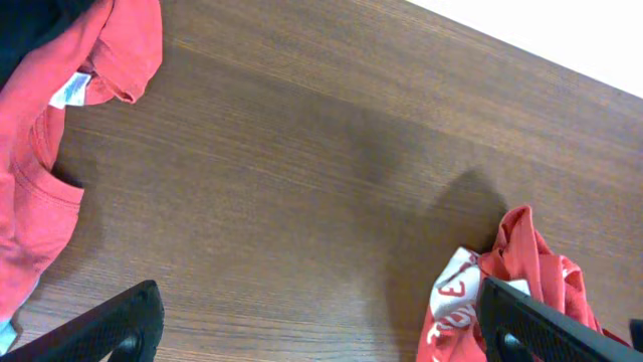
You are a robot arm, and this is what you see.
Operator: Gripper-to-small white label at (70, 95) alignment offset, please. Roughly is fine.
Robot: left by 22 cm and up by 1 cm
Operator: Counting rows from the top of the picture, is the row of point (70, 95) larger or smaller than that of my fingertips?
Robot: smaller
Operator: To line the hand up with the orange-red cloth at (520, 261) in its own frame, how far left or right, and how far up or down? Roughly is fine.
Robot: right by 20 cm and down by 15 cm
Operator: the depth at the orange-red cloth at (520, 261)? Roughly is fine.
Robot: 33 cm
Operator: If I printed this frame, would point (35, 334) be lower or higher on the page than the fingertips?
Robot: lower
